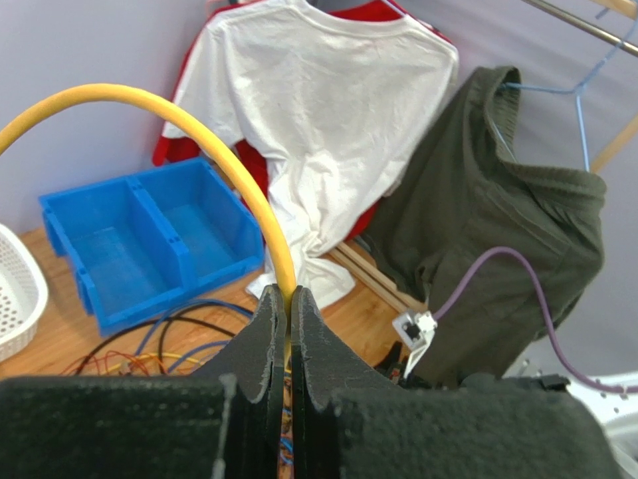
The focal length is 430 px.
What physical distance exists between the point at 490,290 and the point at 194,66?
1.916ft

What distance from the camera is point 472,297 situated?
0.658 meters

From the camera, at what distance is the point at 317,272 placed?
837 mm

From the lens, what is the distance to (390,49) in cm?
70.8

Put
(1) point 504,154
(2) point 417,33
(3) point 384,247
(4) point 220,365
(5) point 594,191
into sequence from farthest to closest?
(3) point 384,247 → (2) point 417,33 → (1) point 504,154 → (5) point 594,191 → (4) point 220,365

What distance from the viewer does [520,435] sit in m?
0.031

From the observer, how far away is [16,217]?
0.704 metres

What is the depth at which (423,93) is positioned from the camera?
752 mm

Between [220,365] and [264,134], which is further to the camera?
[264,134]

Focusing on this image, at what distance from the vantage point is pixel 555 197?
0.540 meters

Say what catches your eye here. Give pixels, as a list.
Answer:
- yellow cable [109, 94]

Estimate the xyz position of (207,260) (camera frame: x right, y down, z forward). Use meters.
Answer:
(-0.216, 0.040, 0.817)

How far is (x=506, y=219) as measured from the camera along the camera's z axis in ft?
1.951

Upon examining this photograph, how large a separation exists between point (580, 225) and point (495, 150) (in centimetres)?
16.9

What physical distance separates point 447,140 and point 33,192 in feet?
2.309

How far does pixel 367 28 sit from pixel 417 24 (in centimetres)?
7.8

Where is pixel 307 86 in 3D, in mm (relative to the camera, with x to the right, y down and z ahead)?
(-22, -266, 756)

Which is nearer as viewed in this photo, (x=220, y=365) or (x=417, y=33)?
(x=220, y=365)
